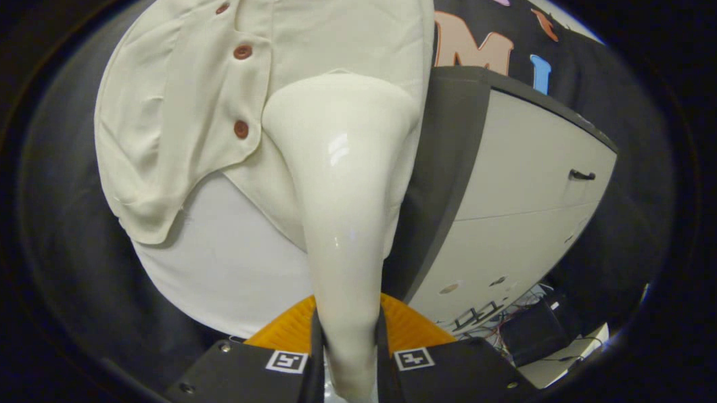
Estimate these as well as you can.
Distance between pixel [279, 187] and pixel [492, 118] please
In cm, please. 18.1
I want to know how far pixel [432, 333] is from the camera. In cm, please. 8.6
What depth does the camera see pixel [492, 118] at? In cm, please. 14.1
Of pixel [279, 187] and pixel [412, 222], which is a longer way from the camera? pixel [412, 222]
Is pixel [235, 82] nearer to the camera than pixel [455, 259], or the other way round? pixel [235, 82]
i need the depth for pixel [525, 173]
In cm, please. 18.2
